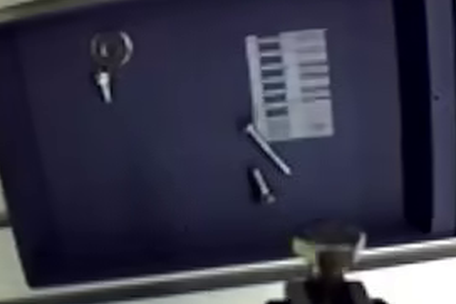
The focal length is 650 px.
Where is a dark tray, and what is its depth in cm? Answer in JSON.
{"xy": [156, 175], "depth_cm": 30.2}
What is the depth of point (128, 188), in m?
0.305
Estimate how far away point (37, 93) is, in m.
0.286
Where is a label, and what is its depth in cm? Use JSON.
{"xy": [289, 88], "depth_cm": 28.6}
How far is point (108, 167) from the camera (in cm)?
30.0
